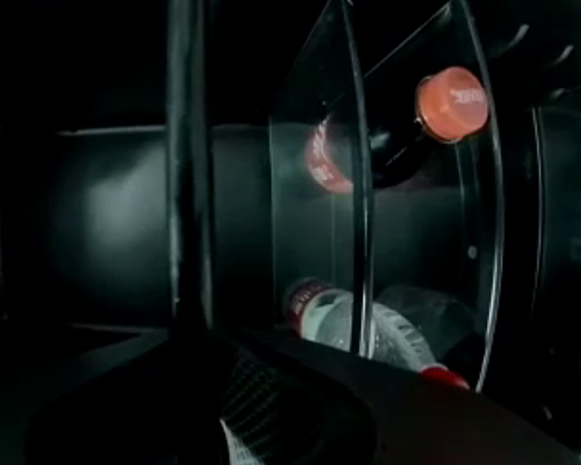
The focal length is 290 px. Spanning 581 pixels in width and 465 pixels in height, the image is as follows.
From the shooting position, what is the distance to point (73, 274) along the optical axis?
0.33 metres

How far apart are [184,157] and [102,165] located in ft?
1.06

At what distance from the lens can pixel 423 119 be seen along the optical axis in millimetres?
127

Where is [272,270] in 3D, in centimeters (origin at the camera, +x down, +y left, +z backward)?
(4.9, 2.2, -37.7)

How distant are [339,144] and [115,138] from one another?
1.002ft

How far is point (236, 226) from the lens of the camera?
360 millimetres

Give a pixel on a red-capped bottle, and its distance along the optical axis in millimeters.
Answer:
(450, 102), 113 millimeters

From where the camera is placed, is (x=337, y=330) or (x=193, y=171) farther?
(x=337, y=330)

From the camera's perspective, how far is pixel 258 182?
0.36 meters

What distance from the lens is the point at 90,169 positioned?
31.8cm

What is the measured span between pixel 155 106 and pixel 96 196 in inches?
6.15

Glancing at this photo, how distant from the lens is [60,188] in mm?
310

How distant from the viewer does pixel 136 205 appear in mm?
343

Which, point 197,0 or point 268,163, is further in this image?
point 268,163

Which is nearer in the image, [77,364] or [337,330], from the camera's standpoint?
[77,364]

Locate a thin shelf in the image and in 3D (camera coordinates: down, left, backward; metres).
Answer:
[186, 75], at (-0.052, 0.033, -0.082)

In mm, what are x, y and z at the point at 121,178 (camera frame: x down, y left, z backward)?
(-67, 220, -332)

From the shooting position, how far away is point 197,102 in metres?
0.09

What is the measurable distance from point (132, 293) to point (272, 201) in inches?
8.94
